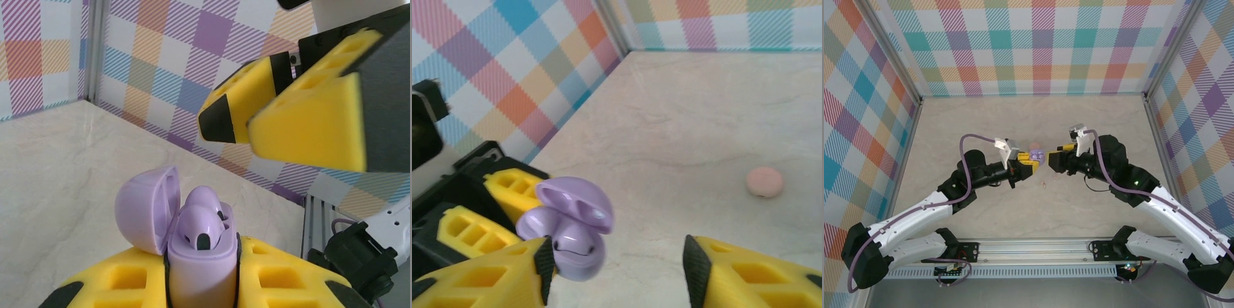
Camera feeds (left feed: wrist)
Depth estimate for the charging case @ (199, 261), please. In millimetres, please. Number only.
65
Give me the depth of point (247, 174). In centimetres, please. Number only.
77.2
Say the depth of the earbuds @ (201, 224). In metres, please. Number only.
0.070
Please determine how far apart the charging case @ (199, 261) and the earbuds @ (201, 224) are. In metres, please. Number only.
0.010
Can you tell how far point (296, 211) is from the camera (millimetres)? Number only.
637
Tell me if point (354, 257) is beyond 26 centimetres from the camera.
yes
